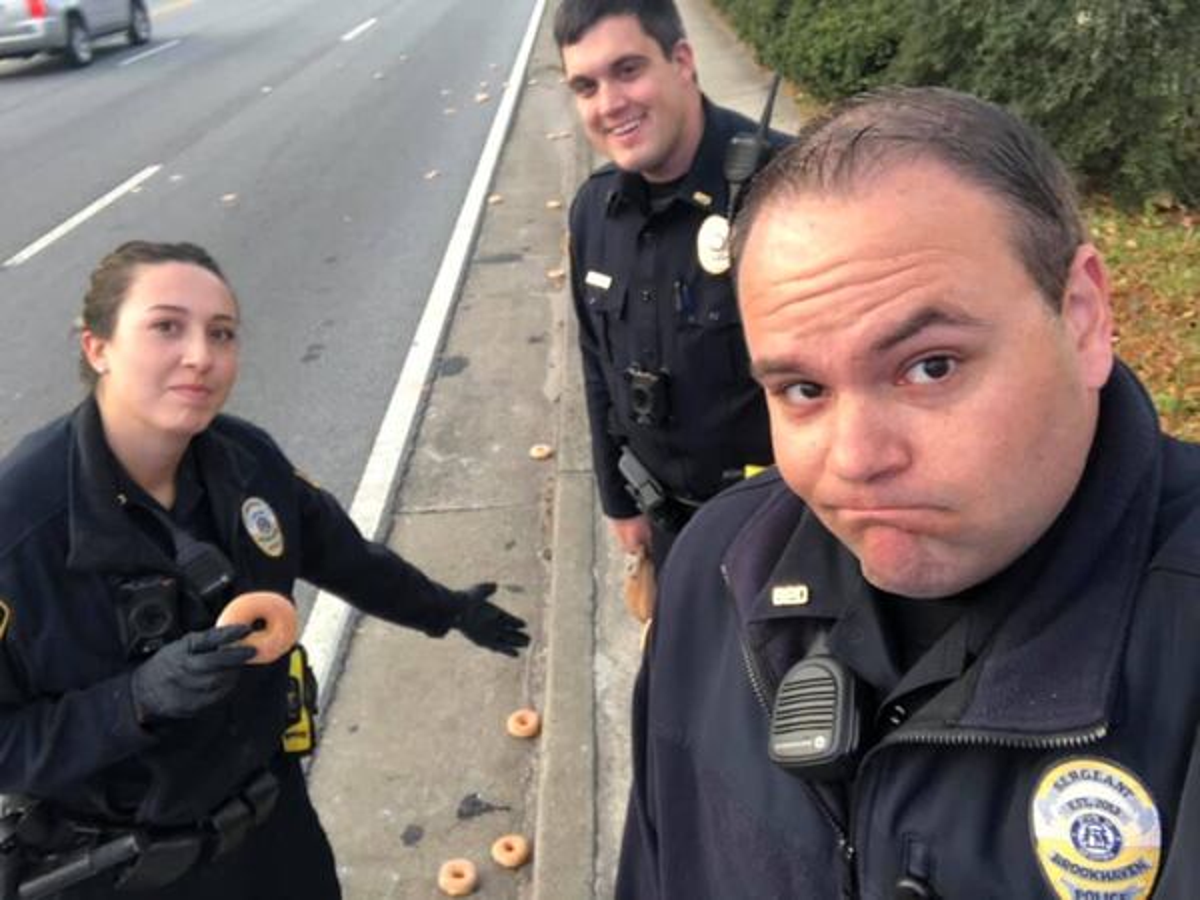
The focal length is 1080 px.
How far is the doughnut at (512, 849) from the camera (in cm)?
306.2
